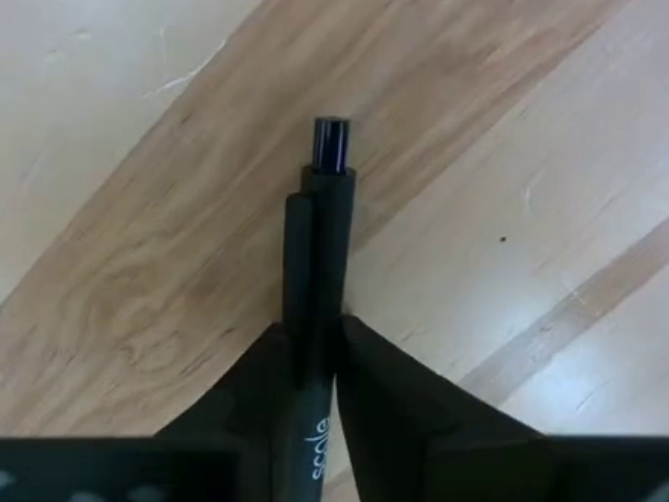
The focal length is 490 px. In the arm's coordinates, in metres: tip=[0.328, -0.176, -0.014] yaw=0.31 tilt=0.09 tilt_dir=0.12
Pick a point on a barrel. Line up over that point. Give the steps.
Barrel: at (310, 334)
Where the gripper would land: (311, 341)
Error right in the picture: about -0.002 m
Error up in the picture: about 0.008 m
Picture right, in the arm's axes = (cos(yaw), sin(yaw)) = (cos(0.31), sin(0.31)) = (0.952, 0.305)
Picture up, in the arm's axes = (-sin(yaw), cos(yaw)) = (-0.305, 0.952)
Move = error right * picture right + error up * picture up = -0.002 * (0.952, 0.305) + 0.008 * (-0.305, 0.952) = (-0.004, 0.007) m
New position = tip + move = (0.328, -0.176) + (-0.004, 0.007) = (0.324, -0.169) m
Distance to move = sqrt((-0.004)^2 + 0.007^2) = 0.008 m
Lined up before the move (within 0.02 m)? 0.008 < 0.02, so yes
